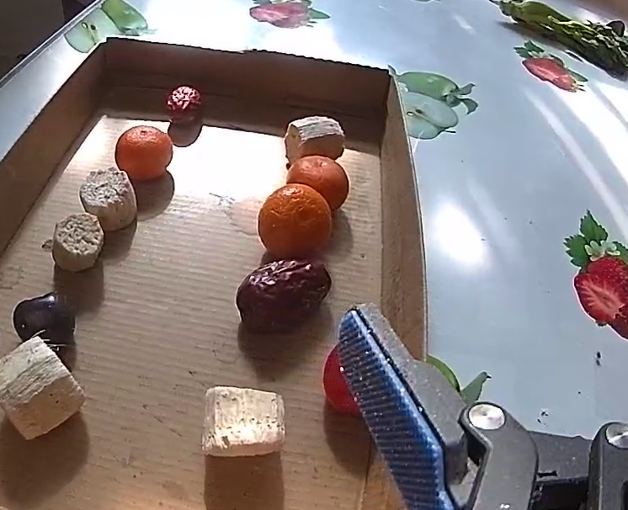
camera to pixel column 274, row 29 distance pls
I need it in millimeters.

Pixel column 274, row 29 sits about 420mm away.

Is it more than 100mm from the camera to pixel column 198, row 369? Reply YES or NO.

YES

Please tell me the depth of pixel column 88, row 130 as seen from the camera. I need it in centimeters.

Estimated at 30.0cm.

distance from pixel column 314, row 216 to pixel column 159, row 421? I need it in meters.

Around 0.113m.

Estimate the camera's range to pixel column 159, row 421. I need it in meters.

I'd say 0.195m.

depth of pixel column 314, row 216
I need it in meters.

0.240m from the camera.

